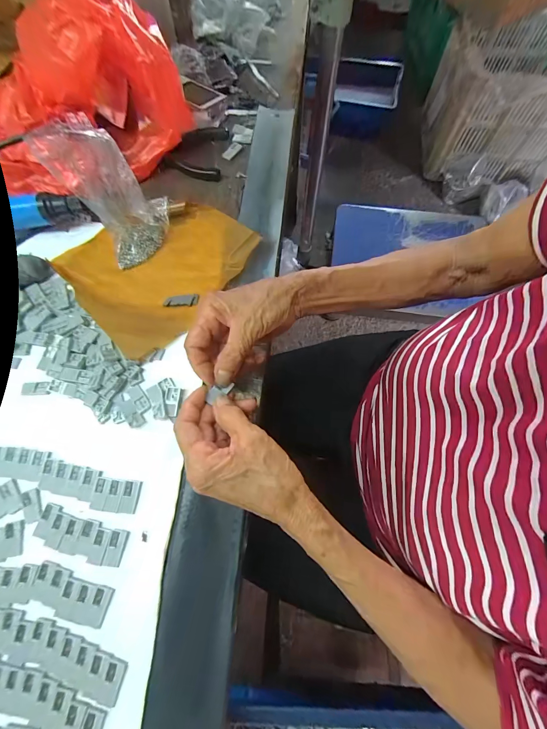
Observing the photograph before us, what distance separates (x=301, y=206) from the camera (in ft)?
4.018

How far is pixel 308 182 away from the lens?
1177 millimetres

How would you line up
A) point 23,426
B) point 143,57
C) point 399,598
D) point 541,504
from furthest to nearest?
1. point 143,57
2. point 23,426
3. point 399,598
4. point 541,504

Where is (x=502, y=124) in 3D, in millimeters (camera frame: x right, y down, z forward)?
(781, -819, 1060)

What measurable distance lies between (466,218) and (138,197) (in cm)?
114.8

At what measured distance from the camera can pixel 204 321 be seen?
0.866ft

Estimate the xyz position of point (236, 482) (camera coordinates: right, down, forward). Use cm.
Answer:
(-2.5, 7.8, 20.7)

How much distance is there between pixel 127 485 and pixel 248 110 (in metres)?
0.538

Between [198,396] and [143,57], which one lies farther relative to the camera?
[143,57]

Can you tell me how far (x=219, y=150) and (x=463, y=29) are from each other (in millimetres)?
1404

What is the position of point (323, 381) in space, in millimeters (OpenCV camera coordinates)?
(71, 24, 444)

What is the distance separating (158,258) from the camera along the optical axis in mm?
376

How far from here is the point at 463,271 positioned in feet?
1.026

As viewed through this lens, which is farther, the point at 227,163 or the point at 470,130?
the point at 470,130

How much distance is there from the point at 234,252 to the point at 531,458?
31.7cm

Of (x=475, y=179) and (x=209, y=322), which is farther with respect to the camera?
(x=475, y=179)

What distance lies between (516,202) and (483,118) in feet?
1.040

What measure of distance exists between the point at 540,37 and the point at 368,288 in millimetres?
1780

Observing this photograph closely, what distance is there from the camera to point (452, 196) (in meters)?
1.287

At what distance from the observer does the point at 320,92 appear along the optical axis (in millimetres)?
1075

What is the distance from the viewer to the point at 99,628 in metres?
0.247

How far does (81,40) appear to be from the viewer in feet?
1.136

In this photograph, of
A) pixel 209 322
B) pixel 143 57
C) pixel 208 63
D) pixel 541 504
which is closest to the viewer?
pixel 541 504
